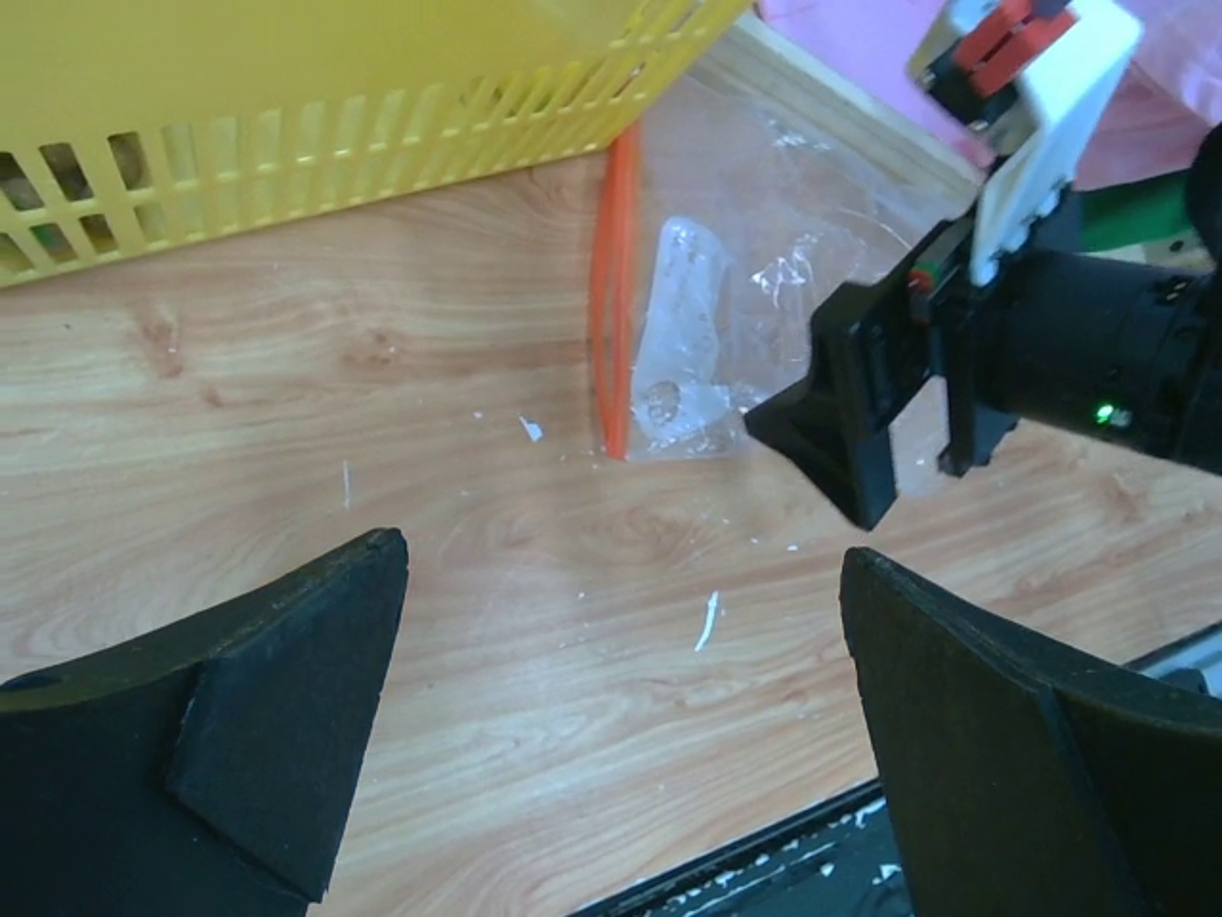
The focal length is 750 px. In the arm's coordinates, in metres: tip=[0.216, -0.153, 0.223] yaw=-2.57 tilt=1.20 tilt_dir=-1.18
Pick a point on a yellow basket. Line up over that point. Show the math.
Yellow basket: pixel (172, 123)
Where the gripper would land: (427, 623)
Offset right in the image ≈ -0.114 m
Offset up in the image ≈ 0.140 m
Image right, in the arm's axes = (cos(yaw), sin(yaw)) = (cos(-2.57), sin(-2.57)) = (-0.841, -0.541)
Image up, in the arm's axes = (-sin(yaw), cos(yaw)) = (0.541, -0.841)
Move = offset right × image right + offset up × image up = -0.114 × (-0.841, -0.541) + 0.140 × (0.541, -0.841) = (0.172, -0.056) m
New position = tip + move = (0.216, -0.153) + (0.172, -0.056) = (0.388, -0.209) m
Length of the move = √(0.172² + (-0.056)²) = 0.181 m
Lined up already (within 0.02 m)? 0.181 ≥ 0.02, so no
